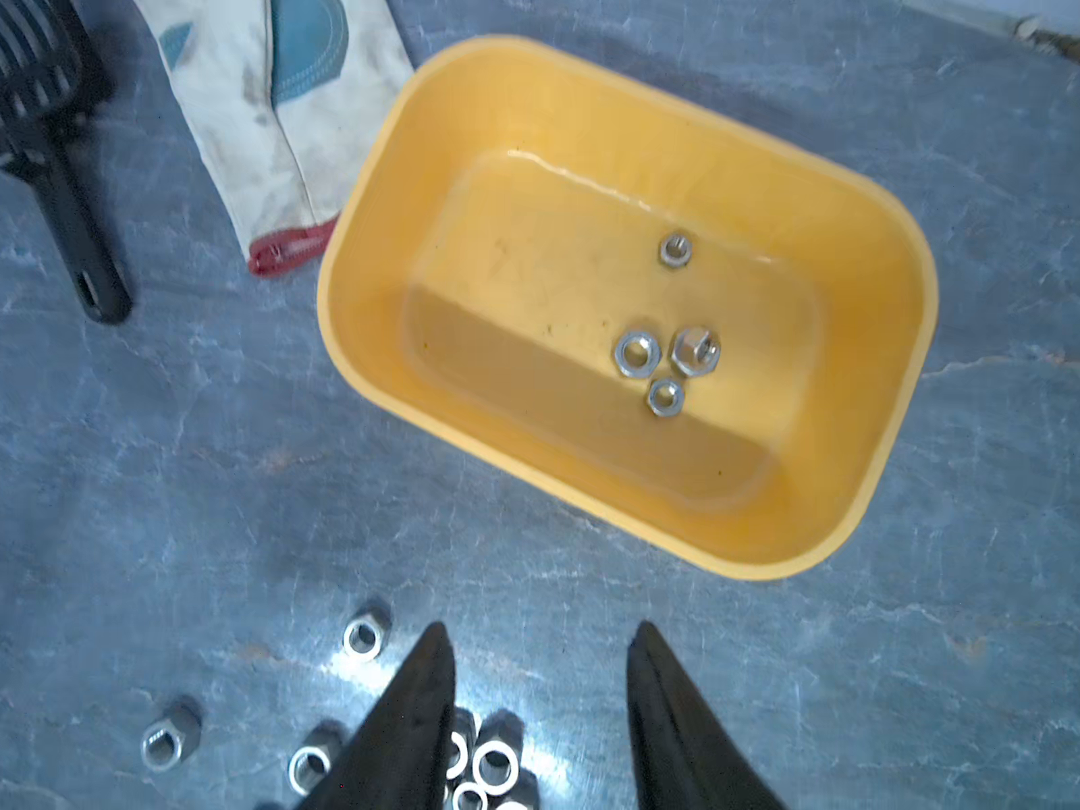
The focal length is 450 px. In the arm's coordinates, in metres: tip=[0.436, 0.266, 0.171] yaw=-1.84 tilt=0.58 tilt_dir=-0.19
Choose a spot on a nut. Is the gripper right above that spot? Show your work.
Nut: at (170, 740)
Spot straight below the gripper: (552, 530)
Error right in the image ~ -0.206 m
Error up in the image ~ -0.107 m
Image right, in the arm's axes = (cos(yaw), sin(yaw)) = (cos(-1.84), sin(-1.84)) = (-0.266, -0.964)
Image up, in the arm's axes = (-sin(yaw), cos(yaw)) = (0.964, -0.266)
Move = error right * image right + error up * image up = -0.206 * (-0.266, -0.964) + (-0.107) * (0.964, -0.266) = (-0.048, 0.227) m
New position = tip + move = (0.436, 0.266) + (-0.048, 0.227) = (0.388, 0.493) m
Length of the move = sqrt((-0.048)**2 + 0.227**2) = 0.232 m
Lined up (within 0.02 m)? 0.232 >= 0.02, so no
